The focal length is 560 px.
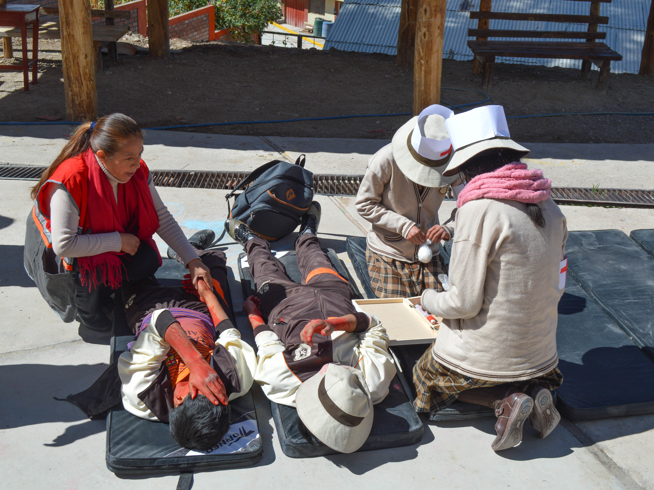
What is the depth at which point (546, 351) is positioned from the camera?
2.34 m

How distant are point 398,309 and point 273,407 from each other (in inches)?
39.0

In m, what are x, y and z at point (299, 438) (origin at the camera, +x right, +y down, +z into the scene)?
(-0.11, 0.80, 2.31)

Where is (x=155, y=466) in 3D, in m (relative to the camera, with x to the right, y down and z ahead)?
(-0.67, 0.86, 2.17)

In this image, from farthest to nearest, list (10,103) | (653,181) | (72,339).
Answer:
(10,103)
(653,181)
(72,339)

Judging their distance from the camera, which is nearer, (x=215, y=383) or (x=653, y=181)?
(x=215, y=383)

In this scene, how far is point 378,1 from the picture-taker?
14026 mm

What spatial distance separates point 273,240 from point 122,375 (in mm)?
1786

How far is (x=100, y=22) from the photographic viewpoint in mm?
10758

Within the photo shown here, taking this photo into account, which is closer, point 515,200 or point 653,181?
point 515,200

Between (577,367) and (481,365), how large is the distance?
837 mm

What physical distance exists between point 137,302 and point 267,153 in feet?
10.9

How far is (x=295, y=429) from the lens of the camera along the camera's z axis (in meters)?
2.35

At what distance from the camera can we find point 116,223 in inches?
111

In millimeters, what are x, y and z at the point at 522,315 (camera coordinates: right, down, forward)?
(764, 276, 2199)

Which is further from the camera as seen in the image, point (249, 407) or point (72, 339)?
point (72, 339)

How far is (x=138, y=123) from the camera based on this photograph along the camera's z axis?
7.14m

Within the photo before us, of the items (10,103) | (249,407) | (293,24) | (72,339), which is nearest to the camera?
(249,407)

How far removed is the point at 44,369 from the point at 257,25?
1456 centimetres

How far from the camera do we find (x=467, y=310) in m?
2.19

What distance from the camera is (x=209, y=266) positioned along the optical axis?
3.29m

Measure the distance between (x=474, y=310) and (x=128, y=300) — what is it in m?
1.78

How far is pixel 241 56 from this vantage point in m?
9.97
